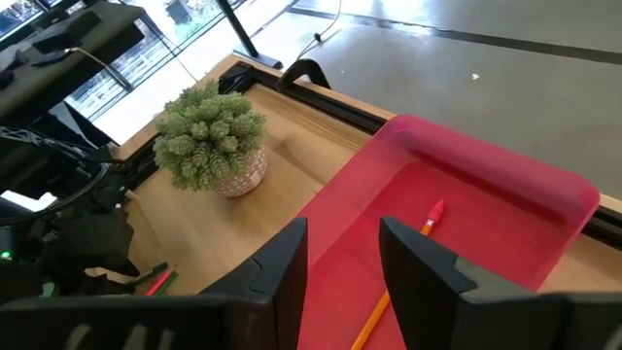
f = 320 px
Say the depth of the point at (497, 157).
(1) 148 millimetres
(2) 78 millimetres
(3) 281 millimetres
3
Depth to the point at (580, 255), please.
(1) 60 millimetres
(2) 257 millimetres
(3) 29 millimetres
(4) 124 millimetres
2
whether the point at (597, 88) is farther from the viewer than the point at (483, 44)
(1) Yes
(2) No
2
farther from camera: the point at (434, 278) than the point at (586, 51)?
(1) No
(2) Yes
1
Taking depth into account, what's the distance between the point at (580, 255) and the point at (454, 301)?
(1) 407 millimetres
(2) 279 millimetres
2
